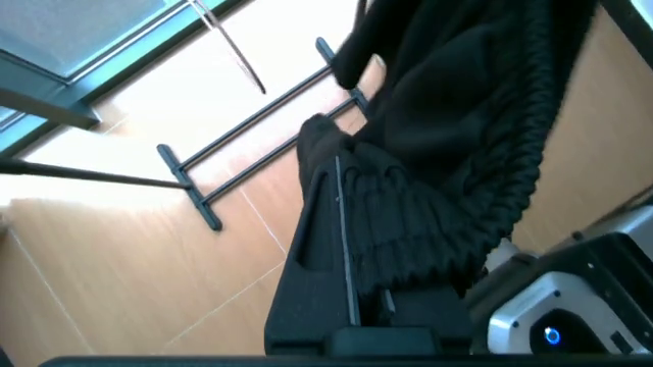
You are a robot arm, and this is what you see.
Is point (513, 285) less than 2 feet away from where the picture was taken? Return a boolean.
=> True
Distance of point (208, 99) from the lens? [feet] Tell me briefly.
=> It's roughly 4.3 feet from the lens.
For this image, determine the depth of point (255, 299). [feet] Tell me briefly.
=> The depth is 4.2 feet.
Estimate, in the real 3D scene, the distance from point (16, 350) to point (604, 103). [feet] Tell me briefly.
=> Roughly 8.1 feet in a straight line.
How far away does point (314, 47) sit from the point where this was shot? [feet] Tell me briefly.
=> 4.3 feet, roughly.
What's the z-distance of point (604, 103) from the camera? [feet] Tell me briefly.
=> Looks like 4.3 feet.
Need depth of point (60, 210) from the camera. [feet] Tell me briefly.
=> Close to 4.2 feet.
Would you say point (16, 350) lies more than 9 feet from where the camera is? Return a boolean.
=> False
